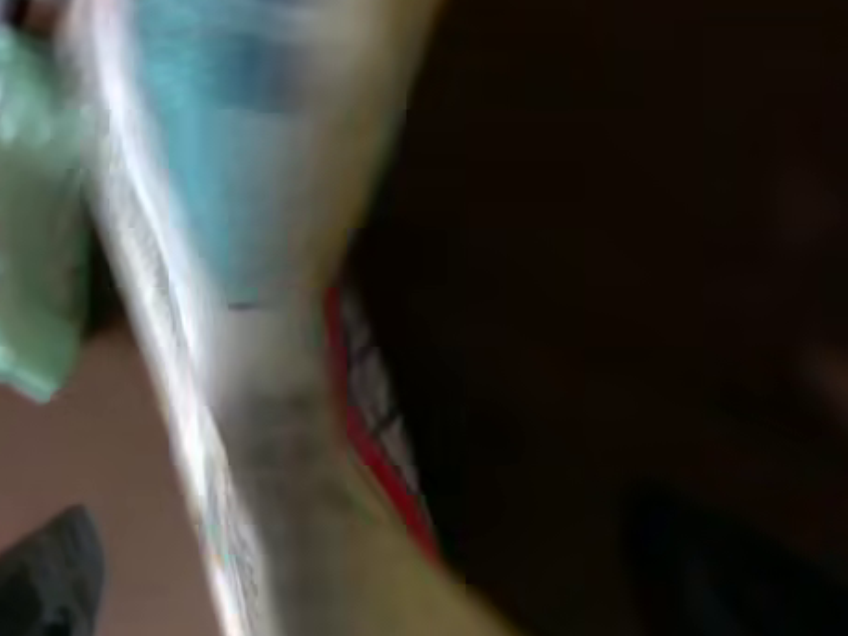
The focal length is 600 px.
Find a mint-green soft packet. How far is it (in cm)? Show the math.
Pixel: (6, 225)
Edges: (8, 28), (8, 382)
Apparent size = 382 - 28 = 354 px
Actual size: about 11.0 cm
Distance = focal length * actual size / apparent size = 600 * 11.0 / 354 = 18.6 cm
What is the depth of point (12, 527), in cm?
28.4
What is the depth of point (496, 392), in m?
0.130
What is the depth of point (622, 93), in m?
0.108
